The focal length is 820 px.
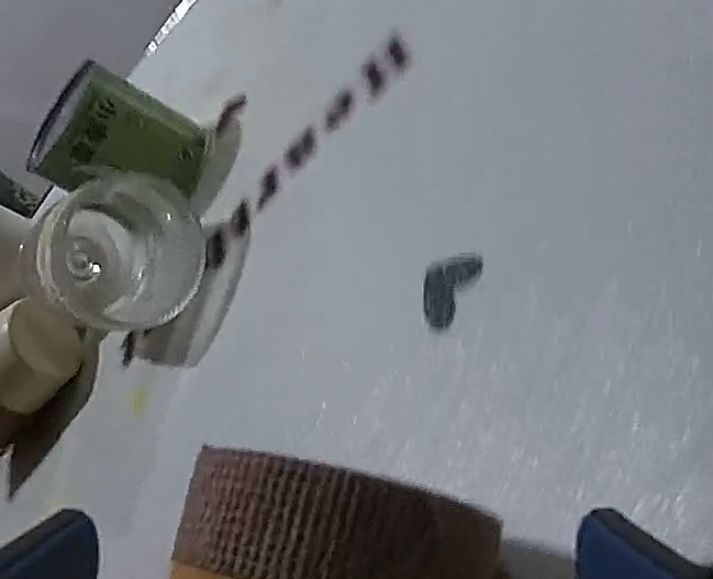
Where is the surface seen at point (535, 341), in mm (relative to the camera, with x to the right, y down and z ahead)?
(47, 13, 213)

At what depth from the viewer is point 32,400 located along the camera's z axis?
0.447 meters

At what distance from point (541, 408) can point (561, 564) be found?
0.137ft

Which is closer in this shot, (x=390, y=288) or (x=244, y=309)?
(x=390, y=288)

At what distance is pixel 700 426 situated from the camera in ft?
0.542

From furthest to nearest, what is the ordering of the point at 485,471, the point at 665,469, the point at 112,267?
the point at 112,267 → the point at 485,471 → the point at 665,469

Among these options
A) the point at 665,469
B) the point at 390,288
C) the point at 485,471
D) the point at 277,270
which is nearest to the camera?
the point at 665,469

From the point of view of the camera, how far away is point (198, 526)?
0.156 meters

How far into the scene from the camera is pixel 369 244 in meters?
0.292

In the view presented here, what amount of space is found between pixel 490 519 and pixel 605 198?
3.90 inches

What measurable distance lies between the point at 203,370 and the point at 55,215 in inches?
4.12

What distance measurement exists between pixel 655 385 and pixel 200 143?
33.5cm

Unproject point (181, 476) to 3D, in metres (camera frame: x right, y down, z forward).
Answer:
(-0.071, 0.076, 0.323)

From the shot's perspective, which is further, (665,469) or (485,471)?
(485,471)

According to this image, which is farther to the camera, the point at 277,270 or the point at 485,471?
the point at 277,270

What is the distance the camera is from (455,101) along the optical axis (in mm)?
290

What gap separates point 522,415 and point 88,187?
0.239 meters

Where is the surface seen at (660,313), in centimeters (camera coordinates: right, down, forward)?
(7.2, 0.5, 18.6)

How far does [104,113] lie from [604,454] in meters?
0.330

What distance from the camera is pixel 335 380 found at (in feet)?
0.895

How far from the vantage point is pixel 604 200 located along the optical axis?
8.46 inches

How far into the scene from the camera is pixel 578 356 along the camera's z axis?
20.0cm

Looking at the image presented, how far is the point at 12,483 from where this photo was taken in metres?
0.479
